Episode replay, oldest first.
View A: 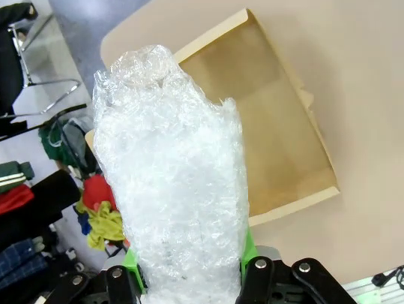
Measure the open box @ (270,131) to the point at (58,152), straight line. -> 5.0 ft
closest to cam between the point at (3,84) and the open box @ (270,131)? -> The open box @ (270,131)
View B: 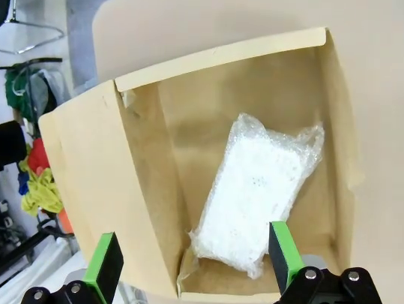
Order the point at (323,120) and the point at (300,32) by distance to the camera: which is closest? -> The point at (300,32)
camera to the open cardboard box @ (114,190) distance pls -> 0.9 ft
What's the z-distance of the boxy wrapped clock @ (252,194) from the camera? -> 0.8 ft
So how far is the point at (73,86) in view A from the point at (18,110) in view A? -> 2.4 ft
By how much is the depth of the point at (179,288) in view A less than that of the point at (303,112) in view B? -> 0.5 ft
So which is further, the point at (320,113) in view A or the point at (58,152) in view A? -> The point at (58,152) in view A
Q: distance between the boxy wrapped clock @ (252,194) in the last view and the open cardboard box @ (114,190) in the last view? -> 0.5 ft
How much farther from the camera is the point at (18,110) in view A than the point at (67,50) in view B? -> 1.8 ft
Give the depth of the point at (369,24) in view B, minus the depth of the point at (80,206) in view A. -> -4.4 ft
